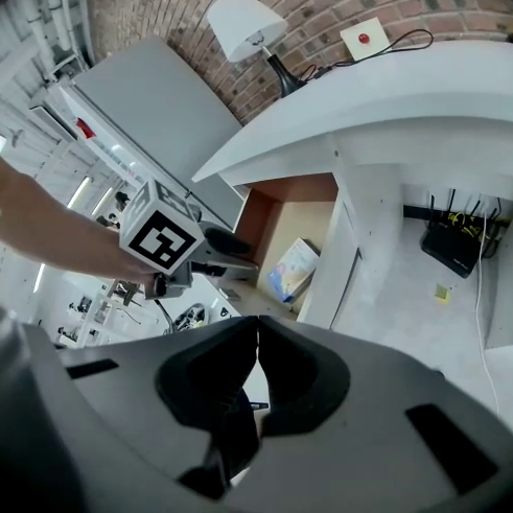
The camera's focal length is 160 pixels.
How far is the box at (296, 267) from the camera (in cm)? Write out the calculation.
Real size ≈ 15.3 cm
Endpoints: (274, 296), (315, 246)
Apparent size = √((315 − 274)² + (296 − 246)²) = 65 px
Distance from the camera = focal length × real size / apparent size = 160 × 15.3 / 65 = 37.7 cm
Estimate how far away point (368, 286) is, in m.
0.424
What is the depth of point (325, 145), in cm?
16.3
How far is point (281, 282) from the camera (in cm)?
37.0
